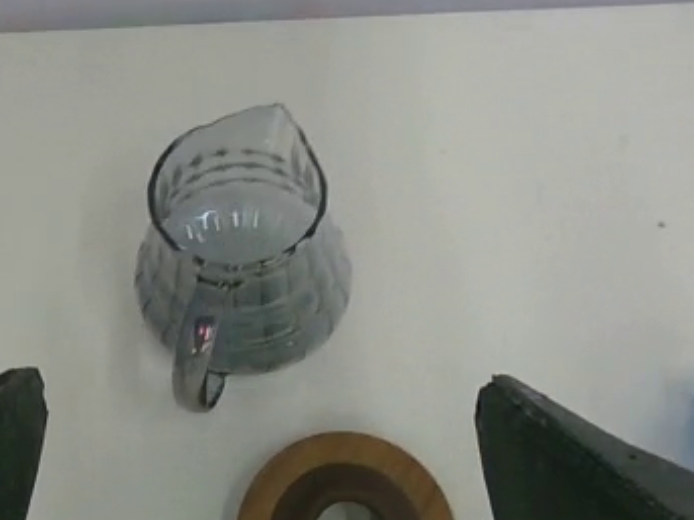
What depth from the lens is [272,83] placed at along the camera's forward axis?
0.470 metres

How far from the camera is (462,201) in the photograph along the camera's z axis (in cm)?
44.2

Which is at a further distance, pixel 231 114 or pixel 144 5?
pixel 144 5

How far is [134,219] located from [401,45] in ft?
0.641

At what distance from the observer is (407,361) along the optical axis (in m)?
0.396

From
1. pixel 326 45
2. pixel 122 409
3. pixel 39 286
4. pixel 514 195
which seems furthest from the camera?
pixel 326 45

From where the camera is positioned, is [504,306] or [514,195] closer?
[504,306]

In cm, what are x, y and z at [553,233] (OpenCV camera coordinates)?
(10.8, -1.4, 43.6)

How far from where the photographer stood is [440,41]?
495 millimetres

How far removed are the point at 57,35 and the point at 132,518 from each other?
0.990 ft

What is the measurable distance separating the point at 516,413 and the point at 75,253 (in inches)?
12.93

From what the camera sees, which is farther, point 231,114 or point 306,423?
point 231,114

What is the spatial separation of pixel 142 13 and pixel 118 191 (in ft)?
0.456

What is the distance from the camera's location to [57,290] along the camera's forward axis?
397 mm

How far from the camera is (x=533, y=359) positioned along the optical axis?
0.401 meters

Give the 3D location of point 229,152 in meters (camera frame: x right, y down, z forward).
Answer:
(-0.064, -0.058, 0.425)

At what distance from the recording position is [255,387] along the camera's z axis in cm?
38.2

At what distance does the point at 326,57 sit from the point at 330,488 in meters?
0.261

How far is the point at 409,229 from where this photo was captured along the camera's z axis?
1.413ft

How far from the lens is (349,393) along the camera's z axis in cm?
38.5

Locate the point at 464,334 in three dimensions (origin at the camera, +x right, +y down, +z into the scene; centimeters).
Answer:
(5.8, 3.8, 40.5)

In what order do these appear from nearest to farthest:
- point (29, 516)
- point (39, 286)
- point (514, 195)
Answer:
point (29, 516) < point (39, 286) < point (514, 195)

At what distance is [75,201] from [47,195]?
17 millimetres
